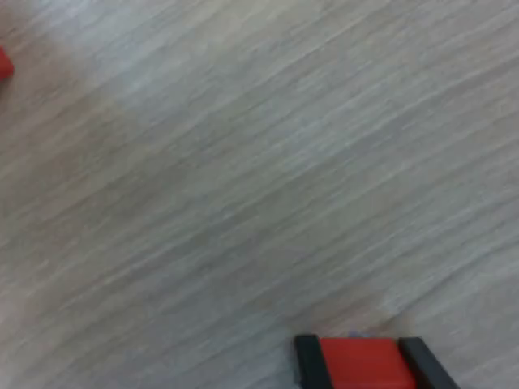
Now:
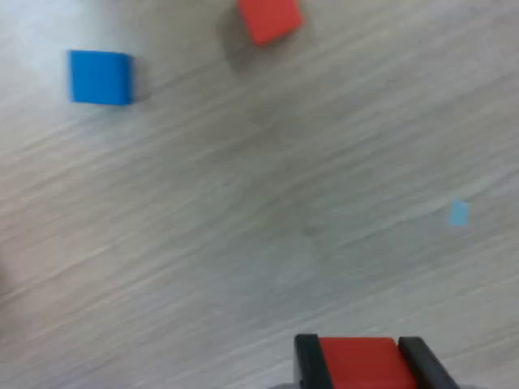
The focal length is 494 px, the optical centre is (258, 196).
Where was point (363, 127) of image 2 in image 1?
[166, 228]
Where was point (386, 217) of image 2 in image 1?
[238, 373]
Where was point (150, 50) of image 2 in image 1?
out of view
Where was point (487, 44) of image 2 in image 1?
[360, 62]
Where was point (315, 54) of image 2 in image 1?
[48, 112]
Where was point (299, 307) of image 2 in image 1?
out of view
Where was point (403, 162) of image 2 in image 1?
[249, 279]
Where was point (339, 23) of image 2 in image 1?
[79, 53]
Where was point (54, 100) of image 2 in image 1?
out of view
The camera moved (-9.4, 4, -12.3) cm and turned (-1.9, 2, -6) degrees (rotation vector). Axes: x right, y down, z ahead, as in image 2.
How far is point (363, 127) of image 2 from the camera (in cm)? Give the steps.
Match in image 1: (166, 228)
Lens distortion: small
Without the rotation = (166, 228) rotated by (1.9, -2, 6) degrees = (146, 201)
Parallax in x = 146 - 363 = -217 px
Pixels from centre = 146 - 258 = -112 px
Depth = (focal length × move right - pixels from centre × move ahead) / parallax = (494 × (-9.4) - (-112) × (-12.3)) / (-217) = (-4643.6 - 1377.6) / (-217) = -6021.2 / (-217) = 27.7 cm
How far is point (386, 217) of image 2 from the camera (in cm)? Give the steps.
Match in image 1: (238, 373)
Lens distortion: small
Without the rotation = (238, 373) rotated by (1.9, -2, 6) degrees = (204, 351)
Parallax in x = 204 - 386 = -182 px
Pixels from centre = 204 - 258 = -54 px
Depth = (focal length × move right - pixels from centre × move ahead) / parallax = (494 × (-9.4) - (-54) × (-12.3)) / (-182) = (-4643.6 - 664.2) / (-182) = -5307.8 / (-182) = 29.2 cm
